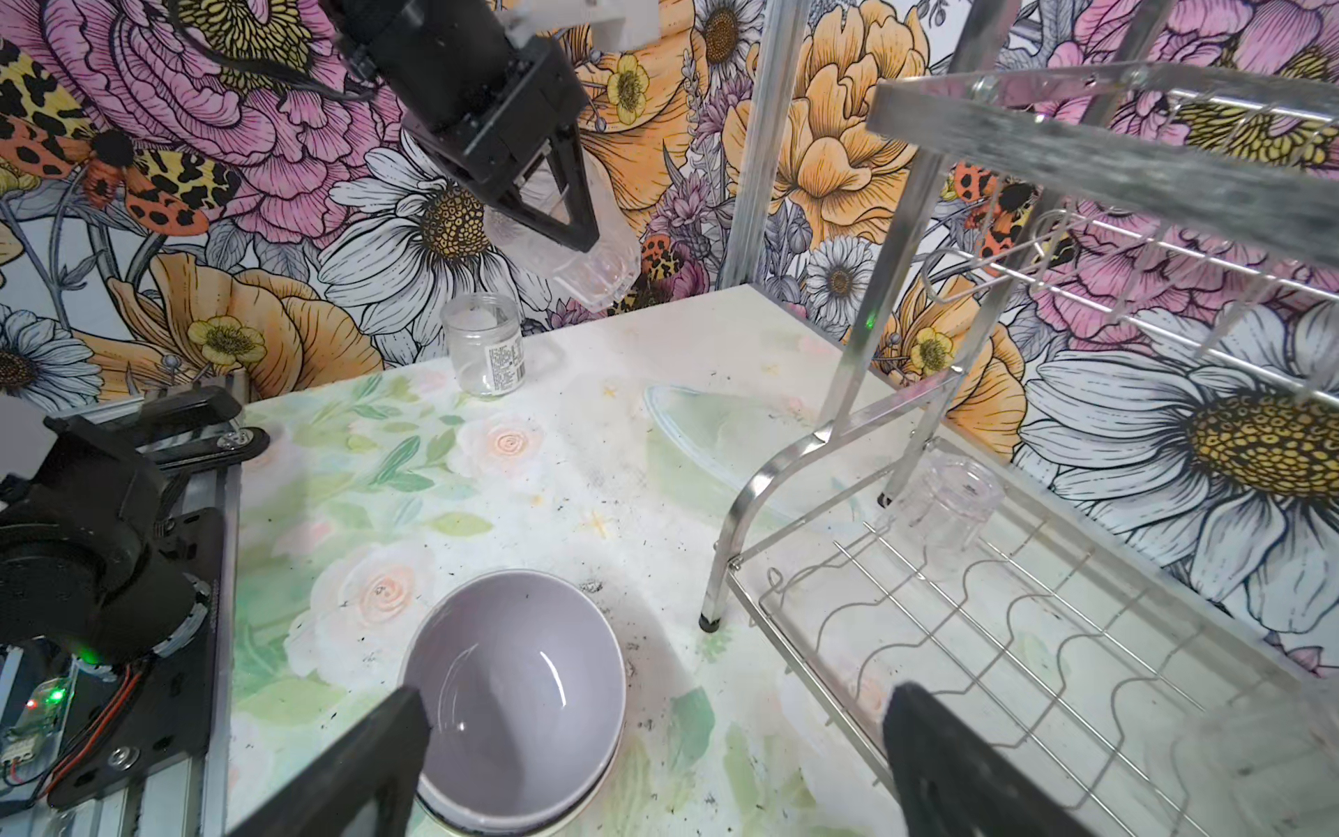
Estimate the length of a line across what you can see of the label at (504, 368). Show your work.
Actual span ≈ 5.7 cm
Opposite edges: (502, 341), (506, 392)
Apparent span = √((506 - 502)² + (392 - 341)²) = 51 px
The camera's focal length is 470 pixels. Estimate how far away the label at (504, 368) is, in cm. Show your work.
Depth = focal length · actual span / apparent span = 470 · 5.7 / 51 = 52.5 cm
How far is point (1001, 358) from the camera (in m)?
0.531
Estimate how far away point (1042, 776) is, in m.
0.311
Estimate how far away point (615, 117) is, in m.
0.595
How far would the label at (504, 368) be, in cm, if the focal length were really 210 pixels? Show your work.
Depth = focal length · actual span / apparent span = 210 · 5.7 / 51 = 23.5 cm
